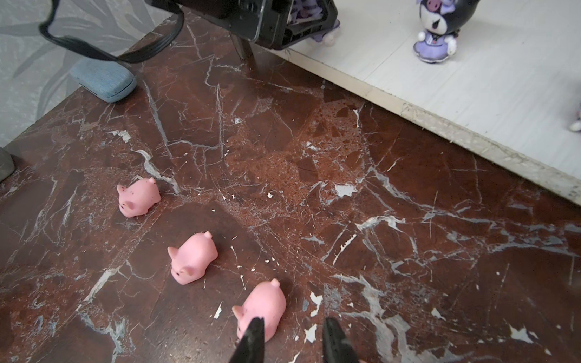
Tell me the distance from the camera to the marble floor @ (362, 199). In centimetres, please. Just the number. If something is missing from the image, reply None. Answer: 22.9
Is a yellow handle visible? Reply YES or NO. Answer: NO
Which is farther from the spot the photo was taken from, the pink pig @ (263, 309) or the spot at pixel (443, 166)? If something is missing from the image, reply None. Answer: spot at pixel (443, 166)
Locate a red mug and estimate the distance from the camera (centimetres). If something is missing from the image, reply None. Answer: None
